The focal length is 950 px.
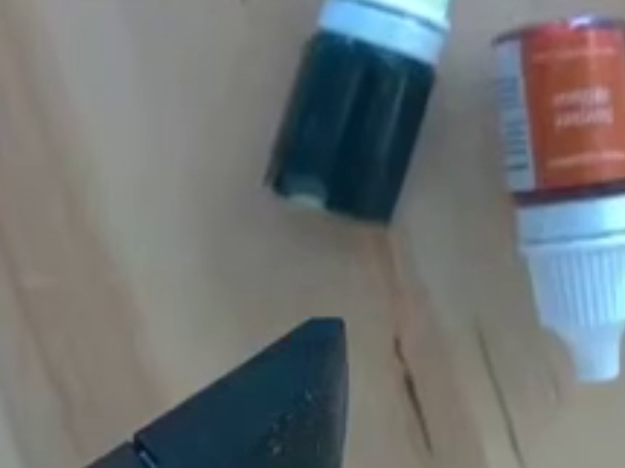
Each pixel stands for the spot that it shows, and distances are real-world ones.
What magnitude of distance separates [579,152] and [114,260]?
74 millimetres

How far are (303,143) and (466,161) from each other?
1.00 inches

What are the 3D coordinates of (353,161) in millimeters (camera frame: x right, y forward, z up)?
(6, 126, 10)

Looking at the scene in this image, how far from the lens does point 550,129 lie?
0.384 feet

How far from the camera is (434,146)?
0.453ft

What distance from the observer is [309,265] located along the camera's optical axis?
14.4cm

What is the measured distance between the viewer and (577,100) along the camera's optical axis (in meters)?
0.116

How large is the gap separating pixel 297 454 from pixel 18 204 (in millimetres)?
85

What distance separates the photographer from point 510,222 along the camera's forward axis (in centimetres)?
13.6

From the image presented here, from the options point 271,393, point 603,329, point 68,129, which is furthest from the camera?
point 68,129

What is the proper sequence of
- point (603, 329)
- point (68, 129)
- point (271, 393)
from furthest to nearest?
point (68, 129) → point (603, 329) → point (271, 393)

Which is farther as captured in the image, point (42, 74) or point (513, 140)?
point (42, 74)

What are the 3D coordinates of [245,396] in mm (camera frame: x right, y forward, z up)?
(-6, 86, -14)

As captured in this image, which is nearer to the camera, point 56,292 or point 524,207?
point 524,207

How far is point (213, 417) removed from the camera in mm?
82

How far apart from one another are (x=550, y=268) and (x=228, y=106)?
2.19 inches

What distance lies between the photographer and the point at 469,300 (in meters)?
0.138

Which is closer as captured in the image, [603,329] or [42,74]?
[603,329]

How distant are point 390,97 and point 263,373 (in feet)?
0.156

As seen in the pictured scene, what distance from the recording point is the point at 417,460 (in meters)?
0.142

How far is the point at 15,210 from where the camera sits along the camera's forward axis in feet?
0.512

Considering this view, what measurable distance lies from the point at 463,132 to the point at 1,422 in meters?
0.086

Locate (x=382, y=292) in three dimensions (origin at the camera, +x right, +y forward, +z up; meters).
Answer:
(0.011, 0.141, -0.009)
